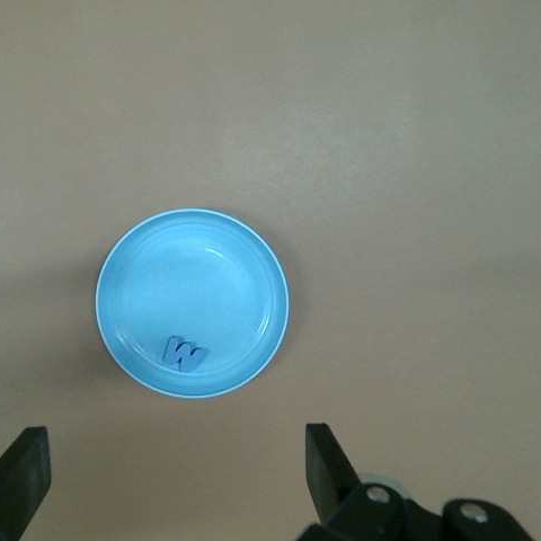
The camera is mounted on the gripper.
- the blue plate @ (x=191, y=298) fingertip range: 30 cm.
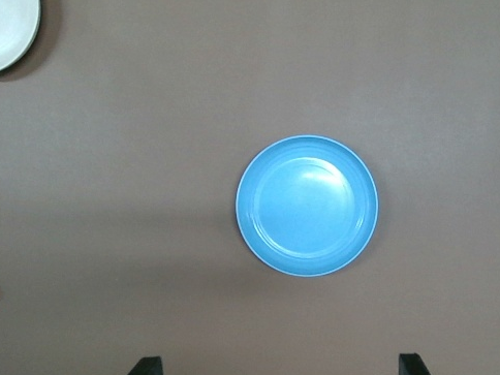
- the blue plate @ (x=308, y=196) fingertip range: 42 cm.
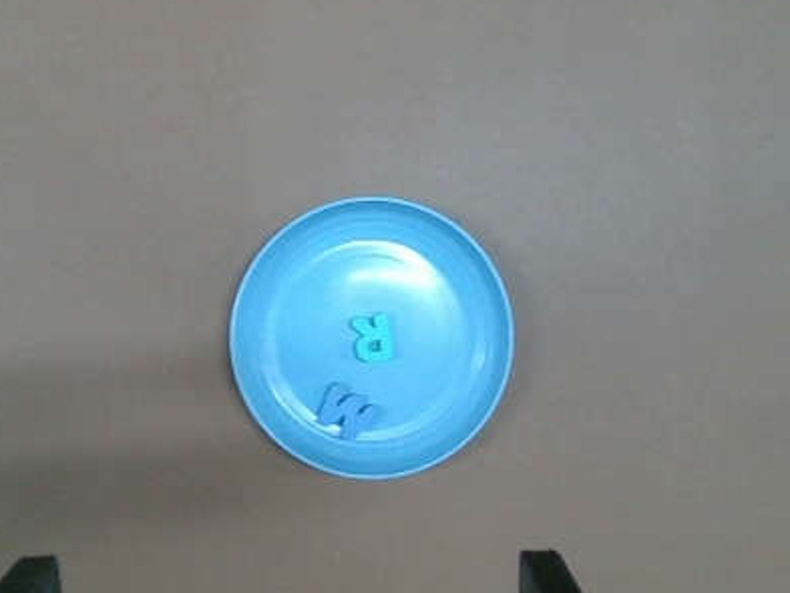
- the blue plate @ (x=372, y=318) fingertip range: 40 cm.
